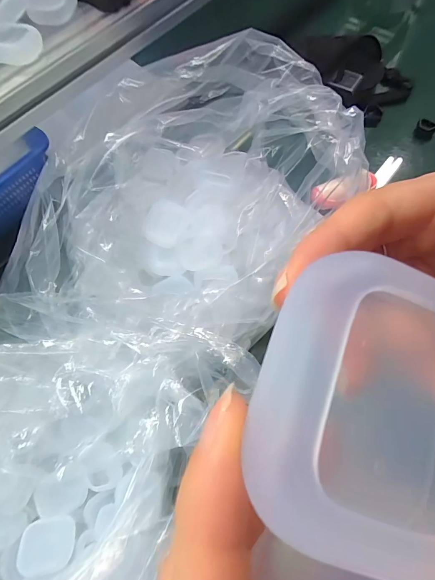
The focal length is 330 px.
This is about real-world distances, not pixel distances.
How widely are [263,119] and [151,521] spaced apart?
0.445 meters

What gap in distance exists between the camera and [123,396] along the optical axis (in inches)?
13.00

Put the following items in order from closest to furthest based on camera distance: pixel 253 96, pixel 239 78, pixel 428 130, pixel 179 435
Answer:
pixel 179 435
pixel 253 96
pixel 239 78
pixel 428 130

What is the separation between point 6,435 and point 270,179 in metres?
0.442

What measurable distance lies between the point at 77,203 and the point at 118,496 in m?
0.308

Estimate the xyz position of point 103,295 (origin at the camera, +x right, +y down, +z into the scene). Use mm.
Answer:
(-130, 6, 381)

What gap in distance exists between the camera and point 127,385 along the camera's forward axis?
32.5cm

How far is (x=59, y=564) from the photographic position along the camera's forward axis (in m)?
0.344

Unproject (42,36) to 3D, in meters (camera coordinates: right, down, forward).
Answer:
(-0.186, -0.270, 0.357)

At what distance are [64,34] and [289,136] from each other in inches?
10.61

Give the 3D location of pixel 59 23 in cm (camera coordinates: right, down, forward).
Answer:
(-17.3, -29.2, 36.7)

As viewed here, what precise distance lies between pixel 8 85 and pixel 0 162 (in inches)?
10.60

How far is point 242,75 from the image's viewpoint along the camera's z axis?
1.371ft

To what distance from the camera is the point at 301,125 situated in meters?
0.358

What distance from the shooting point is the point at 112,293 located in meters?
0.383

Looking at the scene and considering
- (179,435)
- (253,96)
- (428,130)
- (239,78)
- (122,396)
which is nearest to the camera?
(179,435)

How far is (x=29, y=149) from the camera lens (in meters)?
0.584

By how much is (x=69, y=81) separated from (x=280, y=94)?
250 mm

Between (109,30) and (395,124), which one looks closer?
(109,30)

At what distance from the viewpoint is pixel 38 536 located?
1.155 ft

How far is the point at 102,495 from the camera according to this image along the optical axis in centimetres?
38.3

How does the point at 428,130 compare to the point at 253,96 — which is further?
the point at 428,130
